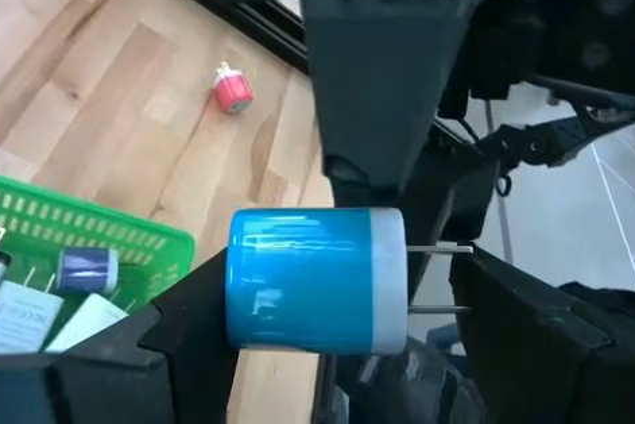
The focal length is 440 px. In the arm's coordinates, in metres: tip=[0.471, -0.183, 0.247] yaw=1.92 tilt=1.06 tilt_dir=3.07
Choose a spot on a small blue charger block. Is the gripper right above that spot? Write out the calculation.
Small blue charger block: at (316, 269)
Where the gripper would land: (96, 386)
Gap right in the image ≈ -0.023 m, ignoring height (the point only appears right of the landing spot because of the viewpoint)
Gap up in the image ≈ -0.013 m, ignoring height (the point only appears above the landing spot because of the viewpoint)
Image right, in the arm's axes = (cos(yaw), sin(yaw)) = (cos(1.92), sin(1.92)) = (-0.342, 0.940)
Image up, in the arm's axes = (-sin(yaw), cos(yaw)) = (-0.940, -0.342)
Move = gap right × image right + gap up × image up = -0.023 × (-0.342, 0.940) + (-0.013) × (-0.940, -0.342) = (0.020, -0.017) m
Goal = tip + move = (0.471, -0.183) + (0.020, -0.017) = (0.491, -0.200) m
Distance to move = √(0.020² + (-0.017)²) = 0.026 m
Lined up (within 0.02 m)? 0.026 ≥ 0.02, so no
